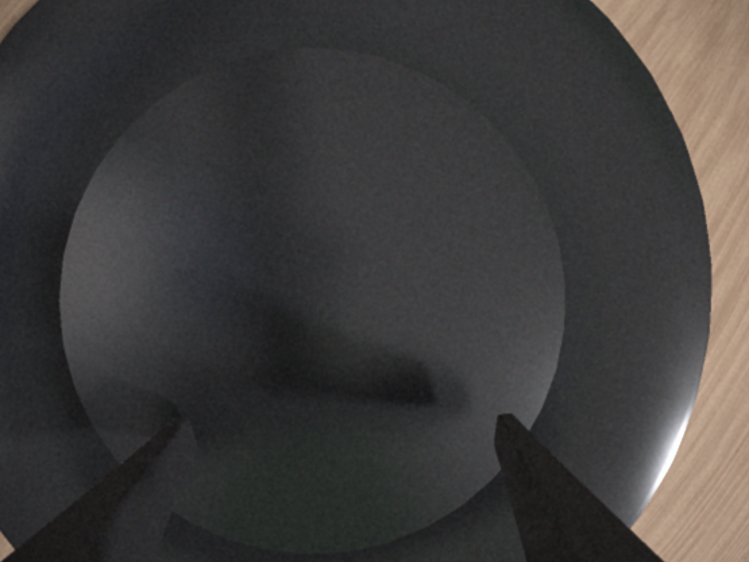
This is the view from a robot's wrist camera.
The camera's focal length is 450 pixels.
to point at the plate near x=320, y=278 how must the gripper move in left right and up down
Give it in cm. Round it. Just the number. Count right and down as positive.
(0, -3)

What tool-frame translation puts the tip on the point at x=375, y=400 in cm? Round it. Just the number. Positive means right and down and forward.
(1, 0, 1)

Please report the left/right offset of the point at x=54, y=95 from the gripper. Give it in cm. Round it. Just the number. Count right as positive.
-7

